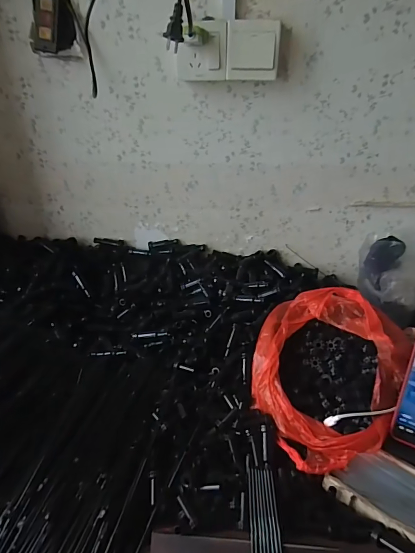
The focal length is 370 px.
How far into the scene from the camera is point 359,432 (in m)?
0.479

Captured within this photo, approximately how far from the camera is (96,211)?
83.3 centimetres

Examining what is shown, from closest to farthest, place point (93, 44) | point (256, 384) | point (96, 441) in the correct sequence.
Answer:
1. point (96, 441)
2. point (256, 384)
3. point (93, 44)

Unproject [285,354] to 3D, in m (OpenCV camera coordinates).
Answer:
(0.129, 0.130, 0.607)

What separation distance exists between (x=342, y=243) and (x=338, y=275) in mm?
83

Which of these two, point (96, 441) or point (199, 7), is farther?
point (199, 7)

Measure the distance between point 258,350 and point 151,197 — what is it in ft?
1.353

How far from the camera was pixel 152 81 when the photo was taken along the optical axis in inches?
26.88

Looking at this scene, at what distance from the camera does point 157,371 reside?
23.69 inches

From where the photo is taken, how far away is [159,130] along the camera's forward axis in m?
0.728

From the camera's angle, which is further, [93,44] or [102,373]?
[93,44]

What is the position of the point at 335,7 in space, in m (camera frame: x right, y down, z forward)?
(0.208, -0.437, 0.596)

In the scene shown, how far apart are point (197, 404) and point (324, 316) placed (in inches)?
9.90

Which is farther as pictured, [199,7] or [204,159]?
[204,159]

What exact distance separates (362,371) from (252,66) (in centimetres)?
52.5

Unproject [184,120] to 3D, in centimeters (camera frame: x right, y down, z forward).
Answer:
(-4.5, -30.4, 71.4)

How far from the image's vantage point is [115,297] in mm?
773

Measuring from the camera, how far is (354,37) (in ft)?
2.006

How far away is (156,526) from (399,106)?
755 millimetres

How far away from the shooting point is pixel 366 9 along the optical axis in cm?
59.2

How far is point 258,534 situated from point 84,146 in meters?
0.728

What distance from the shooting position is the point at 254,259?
80.0 cm

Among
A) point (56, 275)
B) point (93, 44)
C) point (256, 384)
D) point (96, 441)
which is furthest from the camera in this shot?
point (56, 275)
